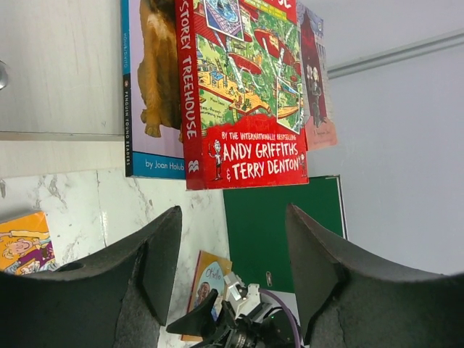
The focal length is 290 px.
<question>I'm trying to figure out where the red Treehouse book is compared to the tips of the gripper fingers. Can you give me x, y, z in centimeters? The axes follow the camera: x right, y down, z forward.</question>
<answer>[0.7, -4.5, 3.6]</answer>
